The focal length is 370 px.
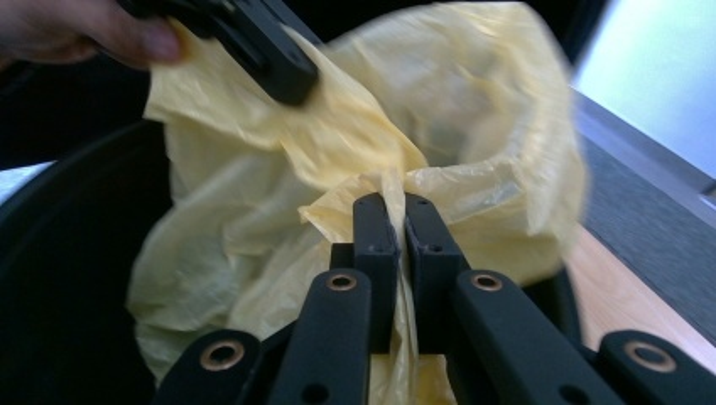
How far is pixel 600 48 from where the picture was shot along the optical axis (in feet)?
5.47

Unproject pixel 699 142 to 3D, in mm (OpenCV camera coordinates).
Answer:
(1311, -228, 1397)

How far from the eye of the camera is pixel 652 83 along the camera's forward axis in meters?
1.51

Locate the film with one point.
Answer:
[473,102]

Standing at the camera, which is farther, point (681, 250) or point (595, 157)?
point (595, 157)

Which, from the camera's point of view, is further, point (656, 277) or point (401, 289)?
point (656, 277)

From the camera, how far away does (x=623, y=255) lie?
1227 mm

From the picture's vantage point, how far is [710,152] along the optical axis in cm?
137.5

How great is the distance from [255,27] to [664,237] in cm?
162.7

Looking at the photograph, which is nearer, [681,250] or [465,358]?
[465,358]

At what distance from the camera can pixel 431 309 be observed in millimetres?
77

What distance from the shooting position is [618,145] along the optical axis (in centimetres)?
158.2

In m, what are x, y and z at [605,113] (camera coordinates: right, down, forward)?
(1.122, -0.399, 1.648)

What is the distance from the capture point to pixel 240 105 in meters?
0.17

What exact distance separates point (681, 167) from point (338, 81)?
1.83 metres

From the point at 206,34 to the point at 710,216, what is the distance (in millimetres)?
1828

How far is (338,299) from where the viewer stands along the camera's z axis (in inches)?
2.43

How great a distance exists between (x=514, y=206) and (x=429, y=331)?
2.16 inches
